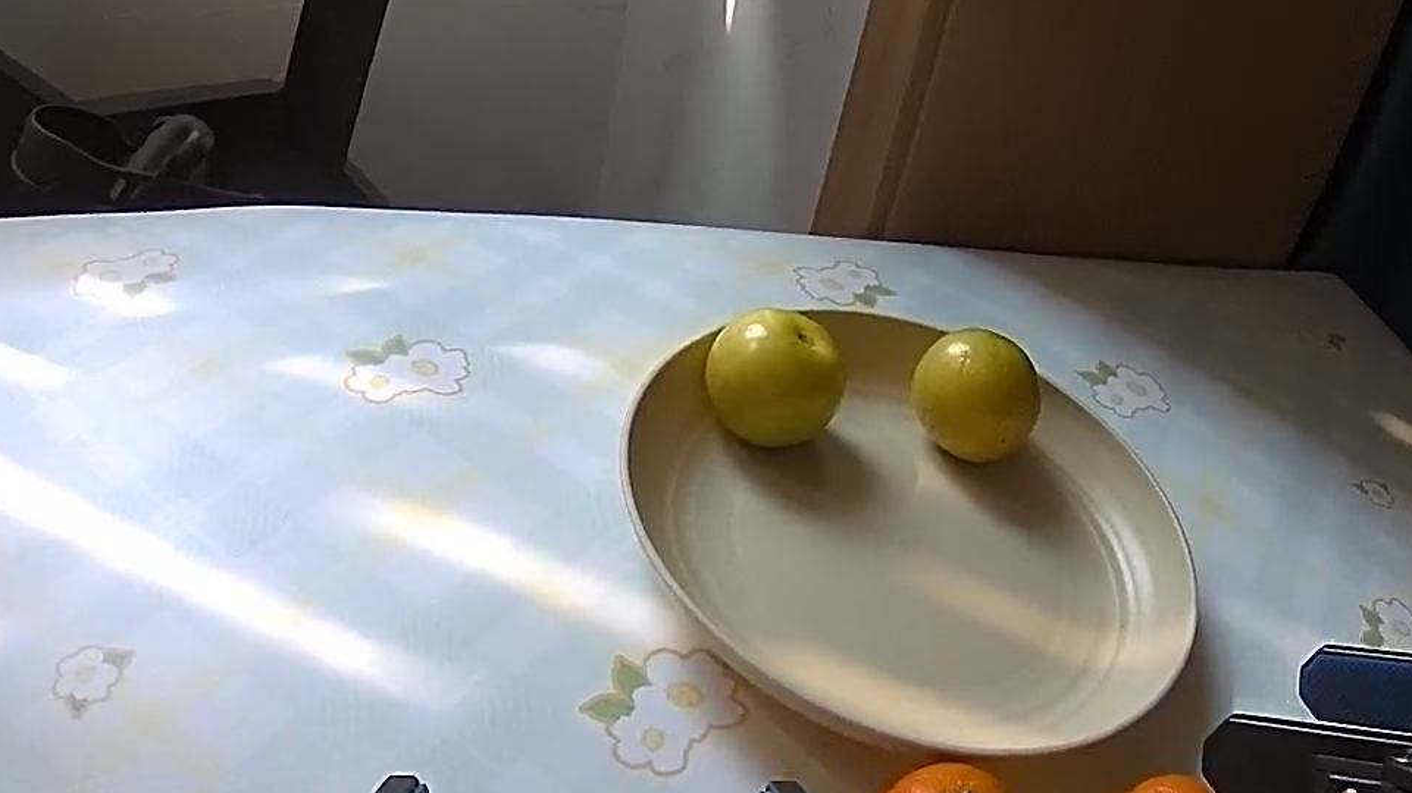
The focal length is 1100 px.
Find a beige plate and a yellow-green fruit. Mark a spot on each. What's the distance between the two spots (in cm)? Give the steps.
Beige plate: pixel (904, 592), depth ≈ 34.3 cm
Yellow-green fruit: pixel (773, 367), depth ≈ 35.6 cm
Gap across the image ≈ 8.4 cm
Depth gap = 35.6 − 34.3 = 1.3 cm
Total distance = √(gap across the image² + depth gap²) = √(8.4² + 1.3²) = 8.5 cm
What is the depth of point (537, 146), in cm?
112.9
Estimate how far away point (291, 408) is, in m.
0.37
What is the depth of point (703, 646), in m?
0.32
